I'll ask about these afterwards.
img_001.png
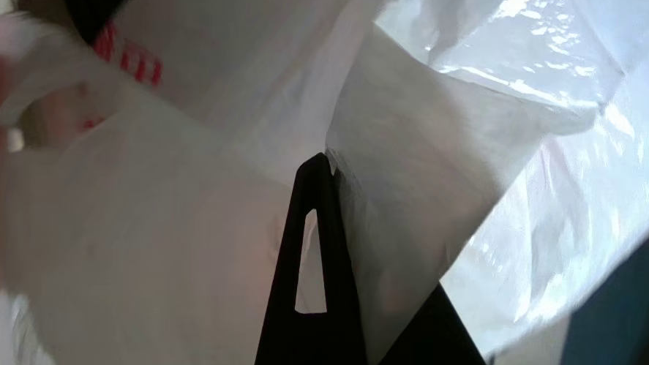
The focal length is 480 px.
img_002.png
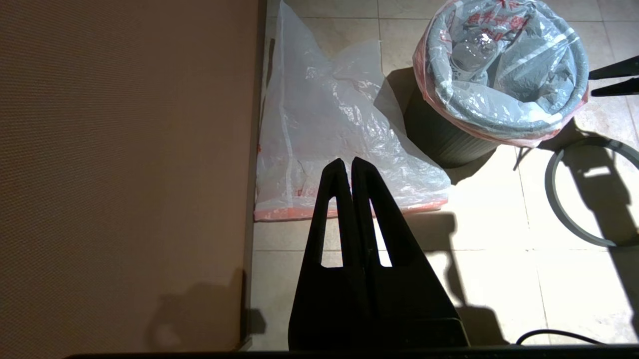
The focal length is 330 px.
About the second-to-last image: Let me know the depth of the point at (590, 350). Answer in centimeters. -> The camera sees the point at (590, 350) at a depth of 101.7 centimeters.
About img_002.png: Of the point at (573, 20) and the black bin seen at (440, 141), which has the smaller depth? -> In the comparison between the point at (573, 20) and the black bin seen at (440, 141), the closer to the camera is the black bin seen at (440, 141).
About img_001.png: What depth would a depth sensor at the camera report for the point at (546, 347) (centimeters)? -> The image puts the point at (546, 347) at a depth of 96.8 centimeters.
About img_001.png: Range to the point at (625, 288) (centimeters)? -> The camera is separated from the point at (625, 288) by 98.8 centimeters.
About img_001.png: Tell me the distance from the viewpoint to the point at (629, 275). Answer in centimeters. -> The distance between the lens and the point at (629, 275) is 96.6 centimeters.
